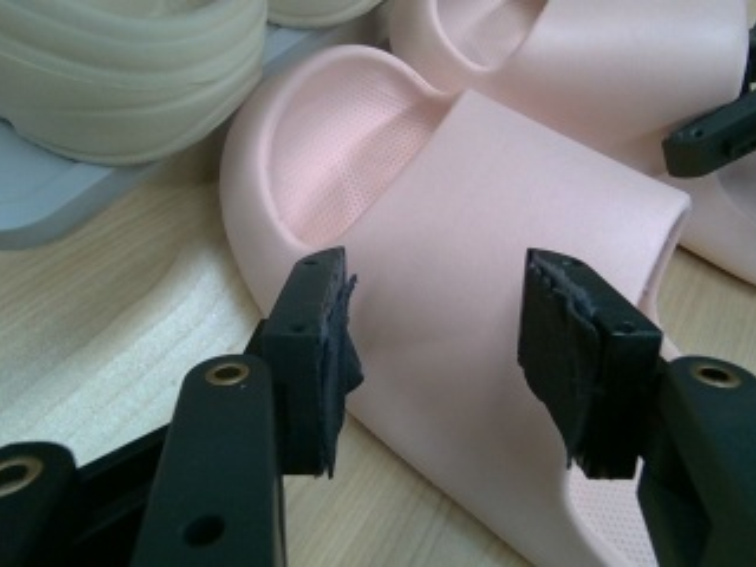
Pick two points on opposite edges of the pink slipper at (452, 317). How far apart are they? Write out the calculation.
Physical size ≈ 10.4 cm
Endpoints: (390, 446), (545, 129)
Apparent size = √((545 − 390)² + (446 − 129)²) = 353 px
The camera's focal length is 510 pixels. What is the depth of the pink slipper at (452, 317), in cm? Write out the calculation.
Distance from the camera = focal length × physical size ÷ apparent size = 510 × 10.4 ÷ 353 = 15.0 cm
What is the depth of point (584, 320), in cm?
8.0
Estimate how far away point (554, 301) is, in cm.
9.0
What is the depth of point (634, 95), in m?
0.189
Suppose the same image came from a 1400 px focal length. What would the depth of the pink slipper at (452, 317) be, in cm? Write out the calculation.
Distance from the camera = focal length × physical size ÷ apparent size = 1400 × 10.4 ÷ 353 = 41.2 cm
